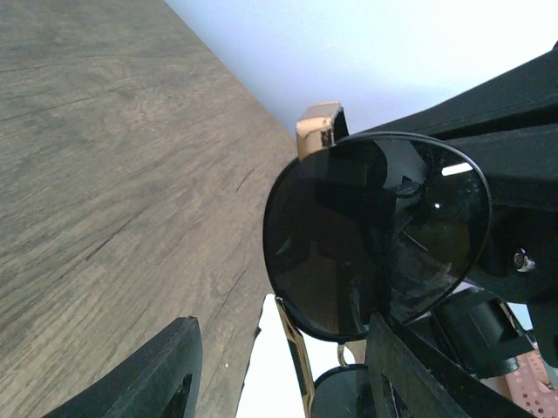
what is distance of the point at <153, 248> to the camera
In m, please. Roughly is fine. Approx. 0.27 m.
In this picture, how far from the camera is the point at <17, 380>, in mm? Approx. 174 mm.
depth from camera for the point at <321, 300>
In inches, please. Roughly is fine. Approx. 4 in.
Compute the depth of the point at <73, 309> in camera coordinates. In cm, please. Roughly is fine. Approx. 21 cm.
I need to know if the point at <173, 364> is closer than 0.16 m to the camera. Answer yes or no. Yes.
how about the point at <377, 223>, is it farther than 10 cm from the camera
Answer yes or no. No.
